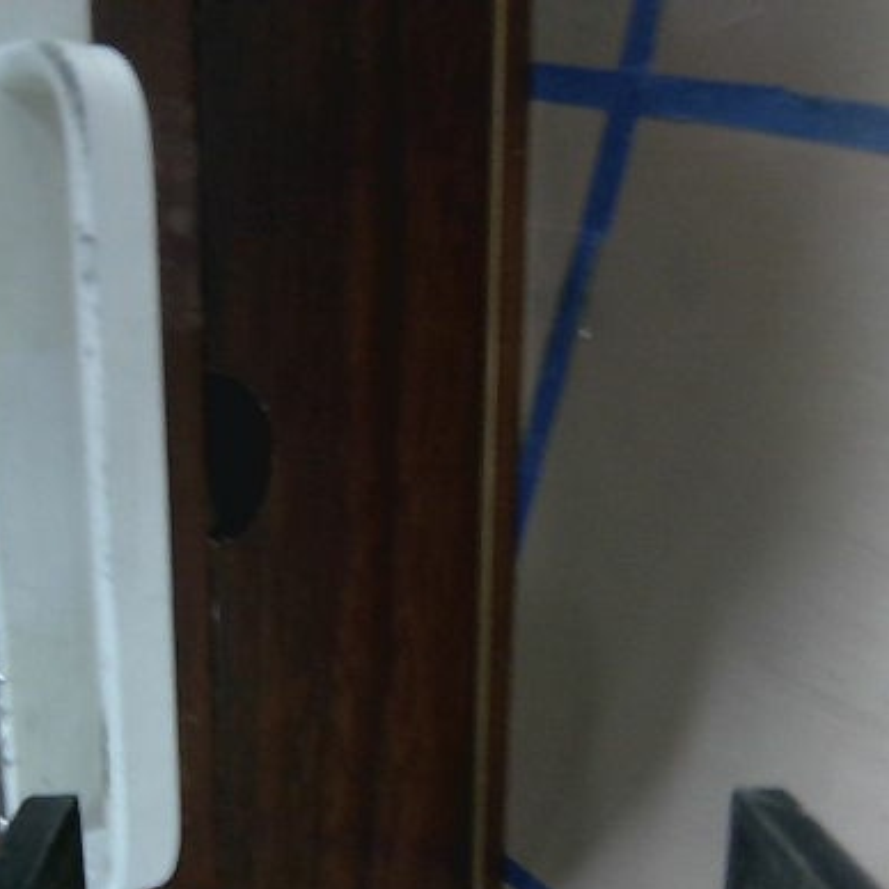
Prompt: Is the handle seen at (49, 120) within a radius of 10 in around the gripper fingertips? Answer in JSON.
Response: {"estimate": true}

